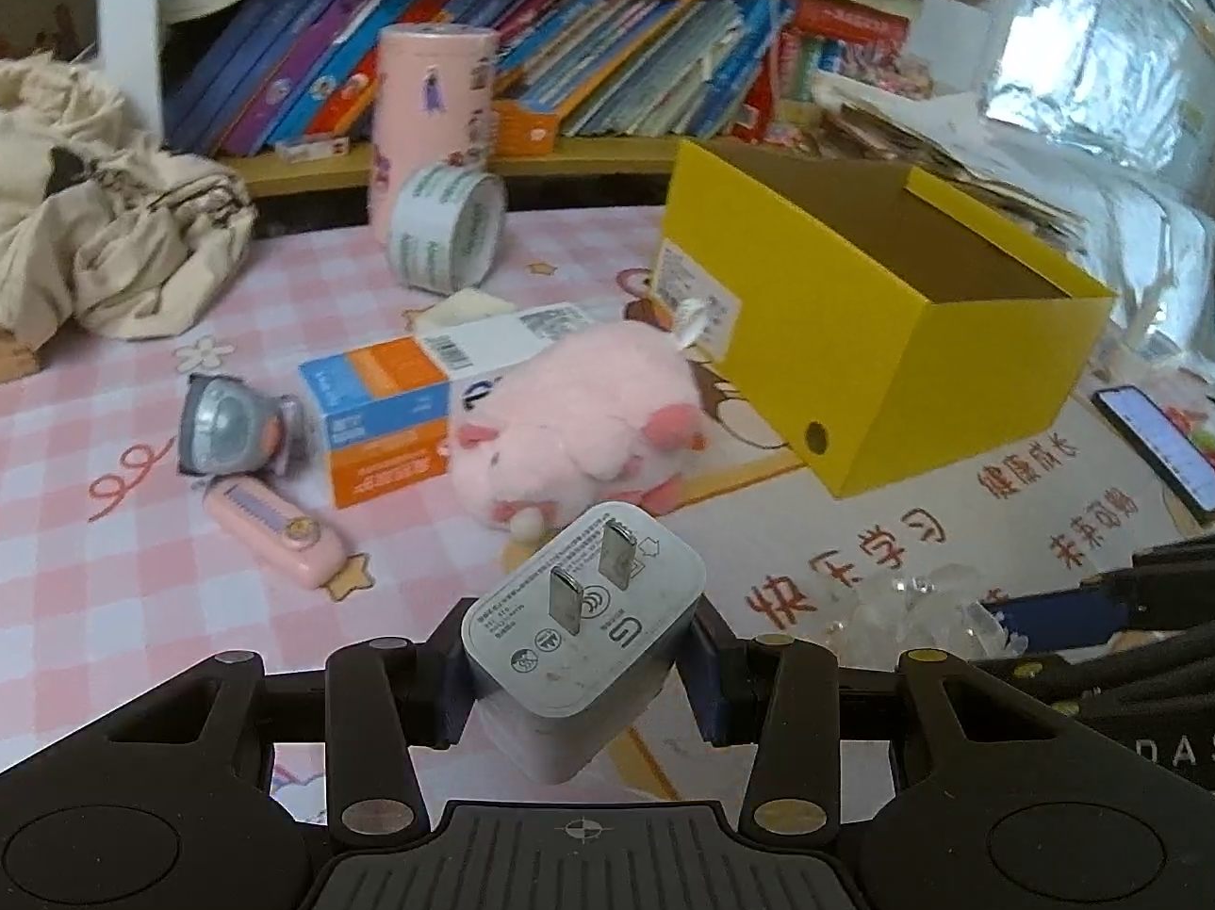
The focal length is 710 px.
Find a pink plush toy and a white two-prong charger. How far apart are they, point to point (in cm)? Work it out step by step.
Pink plush toy: pixel (576, 432), depth: about 26.4 cm
White two-prong charger: pixel (581, 630), depth: about 11.2 cm
Gap across the image: about 3.4 cm
Depth gap = 26.4 - 11.2 = 15.2 cm
Distance = sqrt(gap across the image^2 + depth gap^2) = sqrt(3.4^2 + 15.2^2) = 15.6 cm
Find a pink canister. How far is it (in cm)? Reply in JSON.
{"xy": [435, 112], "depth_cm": 42.6}
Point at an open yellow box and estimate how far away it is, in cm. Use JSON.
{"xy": [878, 319], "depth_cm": 30.3}
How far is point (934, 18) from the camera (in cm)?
73.6
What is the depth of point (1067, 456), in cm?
42.6
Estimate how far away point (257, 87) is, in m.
0.483
